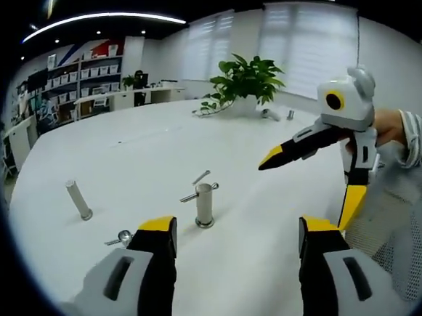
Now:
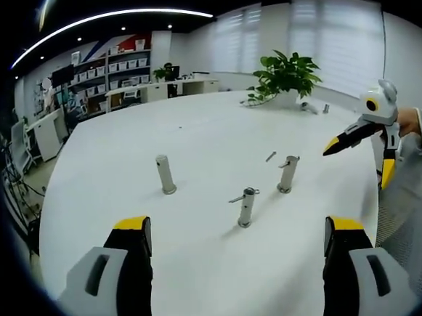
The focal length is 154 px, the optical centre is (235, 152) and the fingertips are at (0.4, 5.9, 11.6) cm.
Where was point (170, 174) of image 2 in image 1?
[83, 199]
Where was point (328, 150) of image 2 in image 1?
[266, 162]
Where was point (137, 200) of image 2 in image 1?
[57, 227]
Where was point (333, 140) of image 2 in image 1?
[274, 150]
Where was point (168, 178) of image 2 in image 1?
[81, 203]
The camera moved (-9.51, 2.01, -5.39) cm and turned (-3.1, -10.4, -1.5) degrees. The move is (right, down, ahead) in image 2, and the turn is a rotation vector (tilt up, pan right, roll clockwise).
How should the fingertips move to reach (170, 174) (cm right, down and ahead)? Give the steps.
Match in image 1: (83, 199)
Lens distortion: too large to triangulate
Depth by eye ≈ 22.7 cm
Right of the camera ≈ -10.4 cm
Down from the camera ≈ 3.5 cm
Offset = (right, down, depth) - fingertips = (-10.4, 3.5, 22.7) - (0.4, 5.9, 11.6) = (-10.8, -2.4, 11.1) cm
Is that point where the fingertips would close? no
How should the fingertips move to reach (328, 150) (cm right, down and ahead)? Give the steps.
Match in image 1: (266, 162)
Lens distortion: too large to triangulate
Depth by eye ≈ 27.6 cm
Right of the camera ≈ 19.0 cm
Down from the camera ≈ -0.5 cm
Offset = (right, down, depth) - fingertips = (19.0, -0.5, 27.6) - (0.4, 5.9, 11.6) = (18.6, -6.4, 16.0) cm
Is that point where the fingertips would close? no
